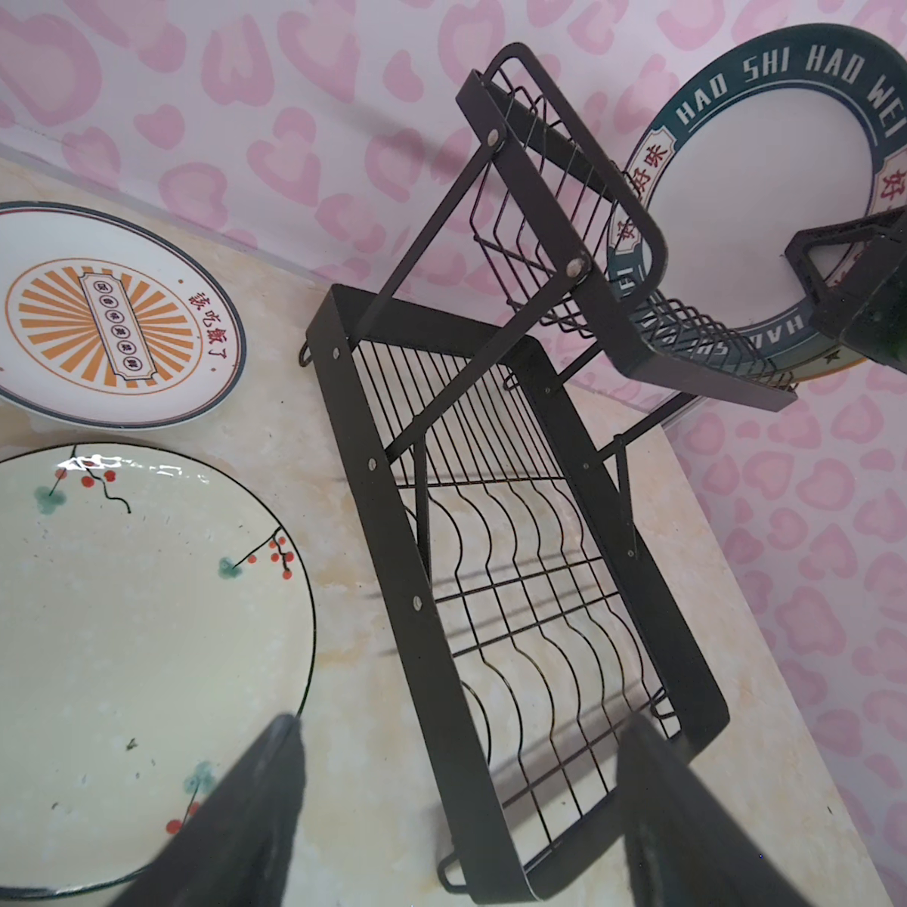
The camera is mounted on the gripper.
In the tool frame, the navy-lettered plate near 771,157 is offset from the fingertips by 21.9 cm to the right, 10.1 cm up and 32.6 cm forward.
